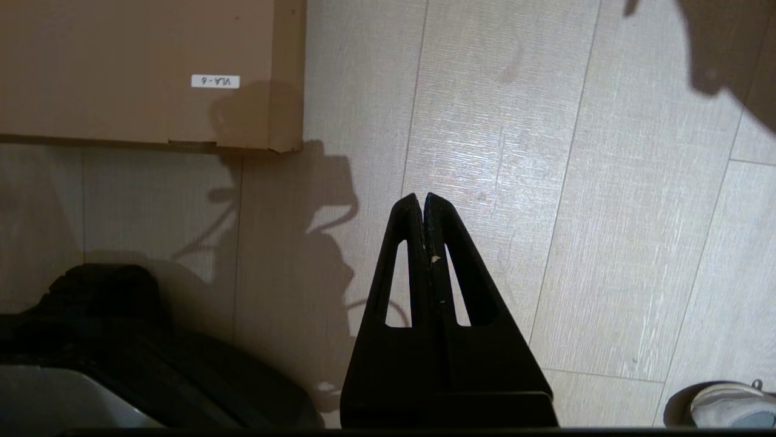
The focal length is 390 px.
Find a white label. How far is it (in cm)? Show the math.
Location: (215, 81)
Endpoints: (191, 80), (239, 82)
Size in the image = sqrt((239 - 191)^2 + (82 - 80)^2) = 48 px
Real size: about 4.1 cm
Distance = focal length * real size / size in the image = 390 * 4.1 / 48 = 33.3 cm
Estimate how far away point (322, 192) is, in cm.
49.3
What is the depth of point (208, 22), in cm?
32.0
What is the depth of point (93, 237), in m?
0.502
